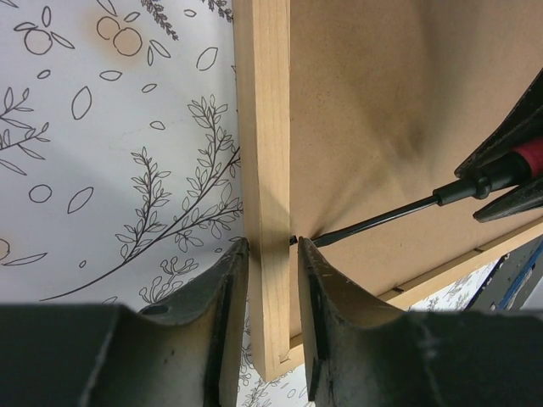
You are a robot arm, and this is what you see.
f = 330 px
How far forward of the tool tip is the light wooden strip @ (260, 27), along the tool axis in millimetres? Reply in plain English.
Answer:
It's 36 millimeters.
Determine the left-right offset of the light wooden strip @ (260, 27) from the fingertips. (in millimetres) Reply in plain English.
Answer:
Something like 3 millimeters left.
In the direction the gripper is pointing, how far off is the screwdriver @ (521, 164) in millimetres? Reply in plain English.
Answer:
30 millimeters.
